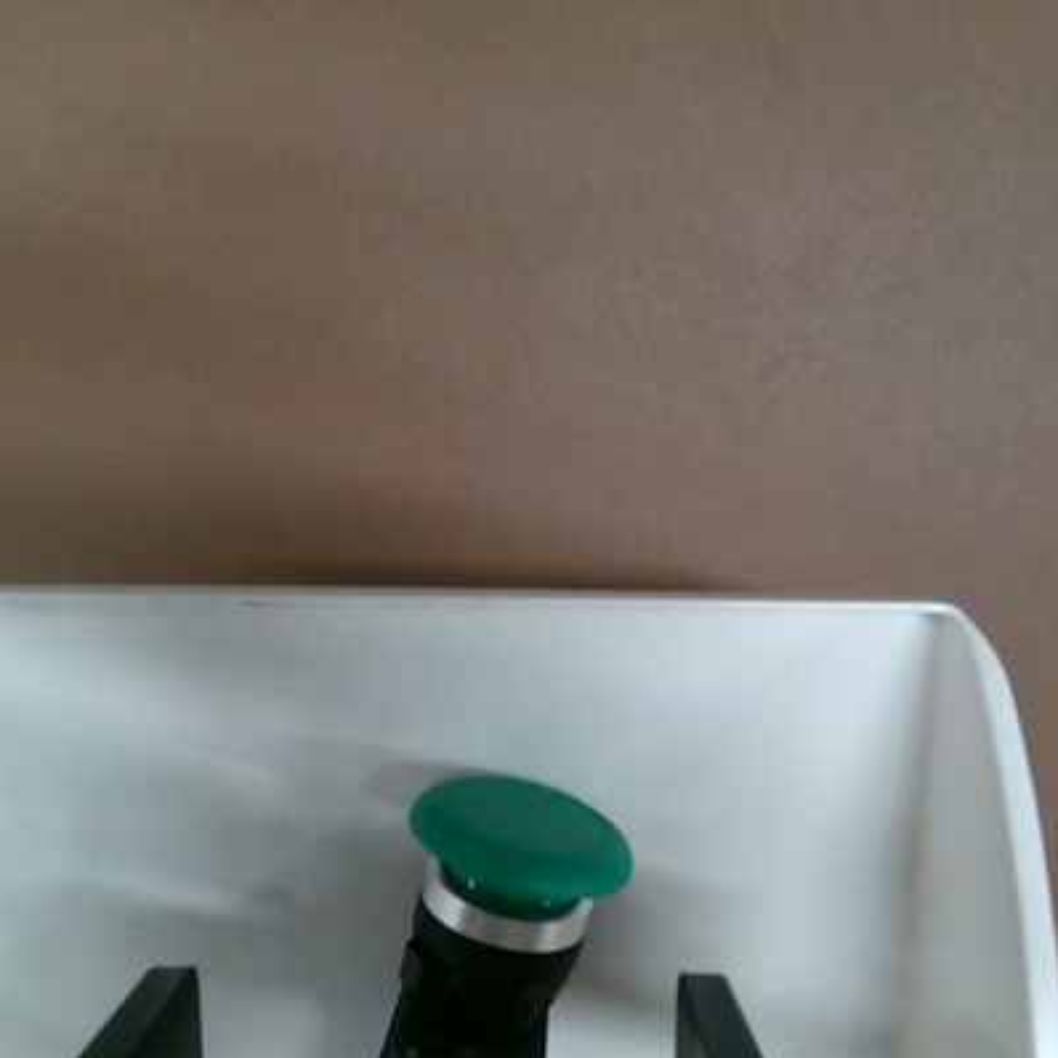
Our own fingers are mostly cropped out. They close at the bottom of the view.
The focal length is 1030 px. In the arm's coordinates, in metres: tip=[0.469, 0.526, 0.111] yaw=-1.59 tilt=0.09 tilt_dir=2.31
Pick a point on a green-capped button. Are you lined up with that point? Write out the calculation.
Green-capped button: at (514, 931)
Spot straight below the gripper: (453, 987)
Gap right in the picture ≈ 0.011 m
Gap up in the picture ≈ 0.010 m
Picture right, in the arm's axes = (cos(yaw), sin(yaw)) = (cos(-1.59), sin(-1.59)) = (-0.019, -1.000)
Picture up, in the arm's axes = (-sin(yaw), cos(yaw)) = (1.000, -0.019)
Move = gap right · picture right + gap up · picture up = 0.011 · (-0.019, -1.000) + 0.010 · (1.000, -0.019) = (0.010, -0.011) m
Target = tip + move = (0.469, 0.526) + (0.010, -0.011) = (0.479, 0.515) m
Distance to move = √(0.010² + (-0.011)²) = 0.015 m
Lined up (within 0.02 m)? 0.015 < 0.02, so yes
